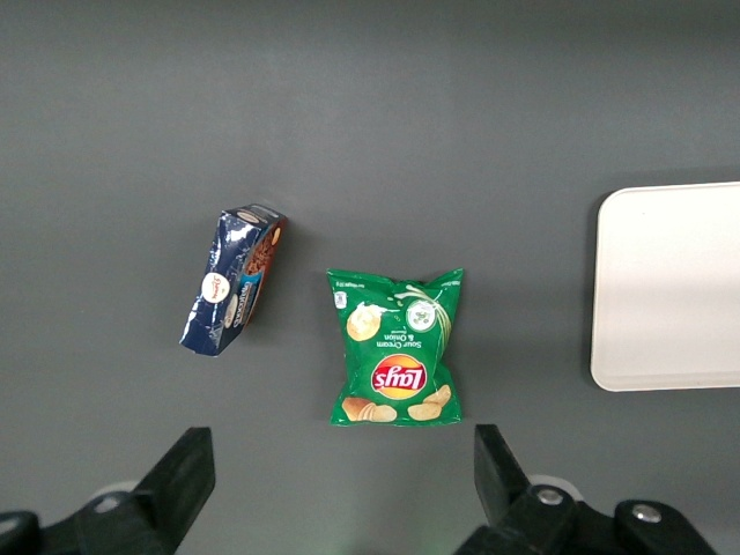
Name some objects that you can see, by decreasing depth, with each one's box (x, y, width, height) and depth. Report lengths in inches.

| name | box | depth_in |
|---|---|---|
| white tray | [591, 183, 149, 208] | 22.2 |
| green chip bag | [327, 269, 137, 157] | 20.1 |
| dark blue snack box | [180, 204, 107, 152] | 17.5 |

